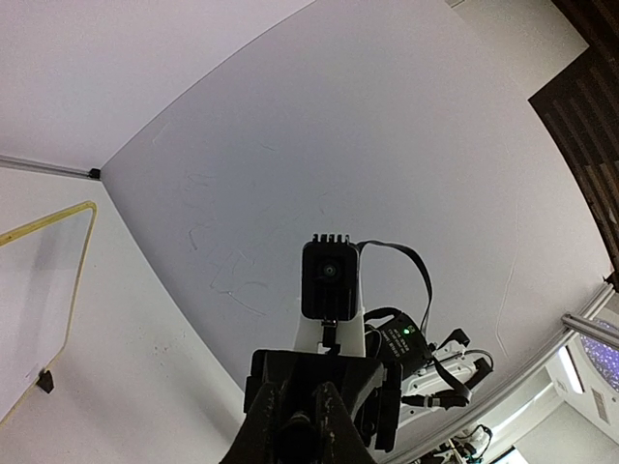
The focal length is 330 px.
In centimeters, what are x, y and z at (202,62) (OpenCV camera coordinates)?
(-22.1, -36.7, 65.4)

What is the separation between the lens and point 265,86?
2.278 feet

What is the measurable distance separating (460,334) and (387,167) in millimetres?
371

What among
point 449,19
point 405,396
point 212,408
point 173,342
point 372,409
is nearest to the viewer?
point 372,409

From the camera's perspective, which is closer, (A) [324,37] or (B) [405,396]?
(B) [405,396]

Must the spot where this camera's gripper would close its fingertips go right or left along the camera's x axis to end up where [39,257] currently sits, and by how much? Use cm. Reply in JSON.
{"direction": "left", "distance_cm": 21.3}

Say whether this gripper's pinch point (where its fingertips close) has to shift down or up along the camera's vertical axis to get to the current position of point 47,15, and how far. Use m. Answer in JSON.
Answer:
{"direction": "up", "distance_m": 0.343}

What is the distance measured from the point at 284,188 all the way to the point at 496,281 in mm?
525

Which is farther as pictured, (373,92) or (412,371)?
(373,92)

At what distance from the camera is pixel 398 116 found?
2.198 ft

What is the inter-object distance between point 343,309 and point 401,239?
0.51m

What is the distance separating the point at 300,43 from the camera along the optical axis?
26.99 inches

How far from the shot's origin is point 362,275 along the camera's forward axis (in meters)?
0.68

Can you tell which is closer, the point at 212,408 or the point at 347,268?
the point at 347,268

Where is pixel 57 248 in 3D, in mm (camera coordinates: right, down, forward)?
(-216, 20, 237)

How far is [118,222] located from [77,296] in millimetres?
272

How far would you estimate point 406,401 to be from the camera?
0.33 metres

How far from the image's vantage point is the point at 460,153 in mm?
659

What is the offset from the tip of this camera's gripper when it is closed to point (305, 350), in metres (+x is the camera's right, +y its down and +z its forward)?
(0.002, 0.034, 0.123)

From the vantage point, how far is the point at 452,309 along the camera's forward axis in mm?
666

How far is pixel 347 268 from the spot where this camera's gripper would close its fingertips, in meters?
0.11

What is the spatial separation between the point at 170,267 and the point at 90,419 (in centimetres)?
43.8

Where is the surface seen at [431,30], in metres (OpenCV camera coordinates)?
(0.316, -0.472, 0.657)

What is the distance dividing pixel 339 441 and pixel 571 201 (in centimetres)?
88.4

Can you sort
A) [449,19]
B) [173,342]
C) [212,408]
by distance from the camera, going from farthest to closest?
[449,19], [173,342], [212,408]

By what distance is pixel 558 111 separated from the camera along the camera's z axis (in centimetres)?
161.0

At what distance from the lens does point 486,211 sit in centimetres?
65.5
